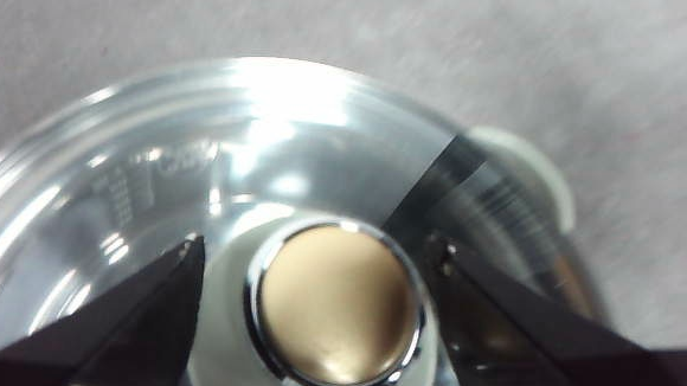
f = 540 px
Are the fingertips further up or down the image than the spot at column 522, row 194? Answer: Down
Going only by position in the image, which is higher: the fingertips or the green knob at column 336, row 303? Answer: The fingertips
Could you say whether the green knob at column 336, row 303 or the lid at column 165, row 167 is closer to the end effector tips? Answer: The green knob
